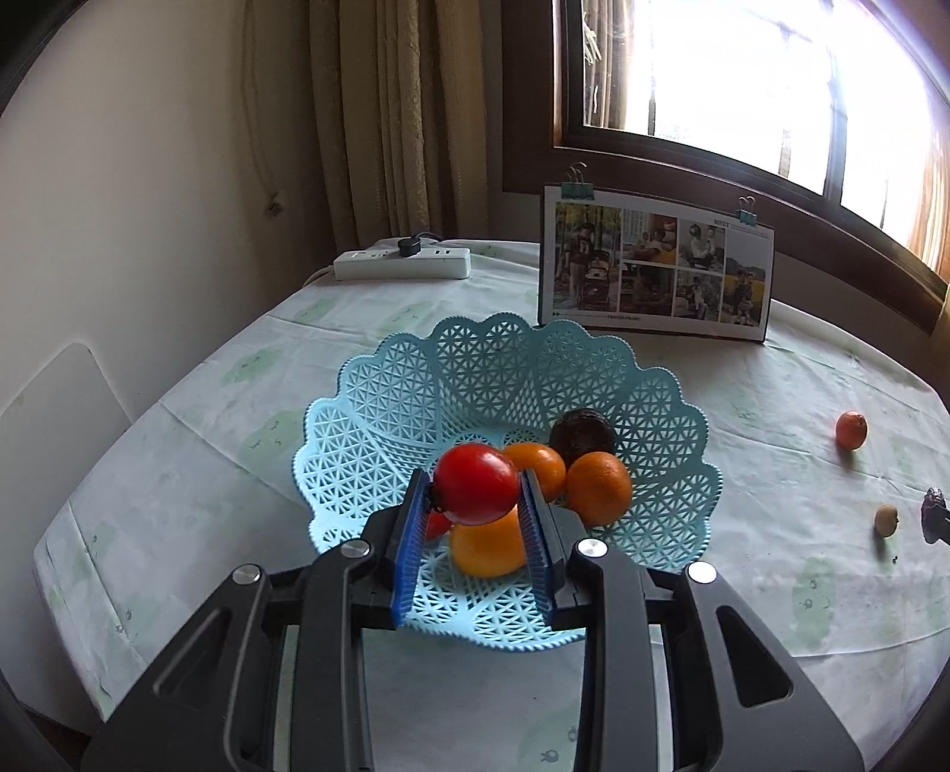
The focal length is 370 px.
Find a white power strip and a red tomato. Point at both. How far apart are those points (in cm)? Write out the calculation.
White power strip: at (433, 261), depth ≈ 44.4 cm
Red tomato: at (476, 489), depth ≈ 10.4 cm
Difference across the image ≈ 19.8 cm
Depth difference = 44.4 − 10.4 = 34.0 cm
Total distance = √(difference across the image² + depth difference²) = √(19.8² + 34.0²) = 39.3 cm
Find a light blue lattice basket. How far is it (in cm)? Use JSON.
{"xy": [496, 382], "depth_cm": 26.0}
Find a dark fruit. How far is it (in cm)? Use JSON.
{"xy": [582, 430], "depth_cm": 20.5}
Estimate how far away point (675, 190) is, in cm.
58.5
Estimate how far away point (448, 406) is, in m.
0.251
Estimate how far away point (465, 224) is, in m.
0.721
